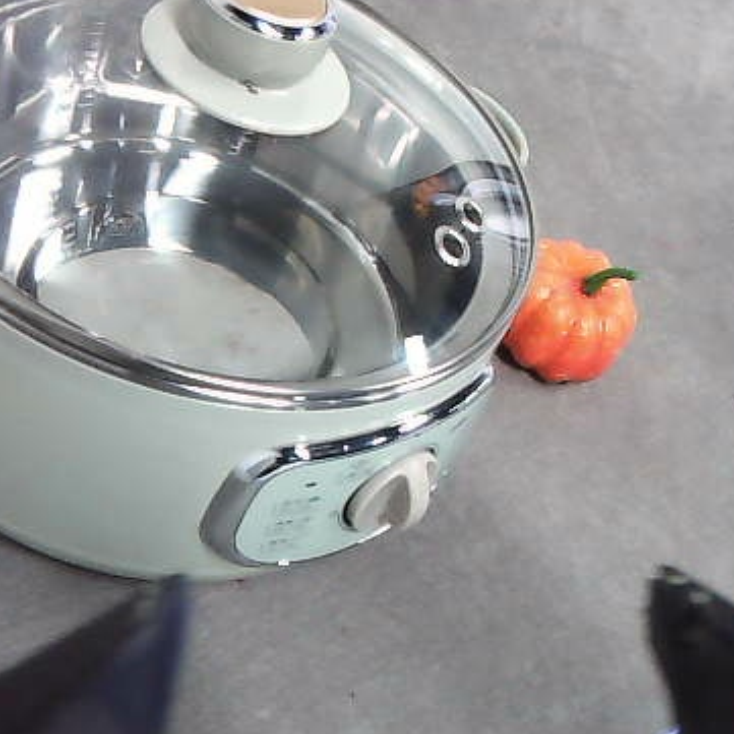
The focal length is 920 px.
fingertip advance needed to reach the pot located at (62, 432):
14.9 cm
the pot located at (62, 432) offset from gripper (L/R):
left by 11.0 cm
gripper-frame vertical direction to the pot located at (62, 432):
down
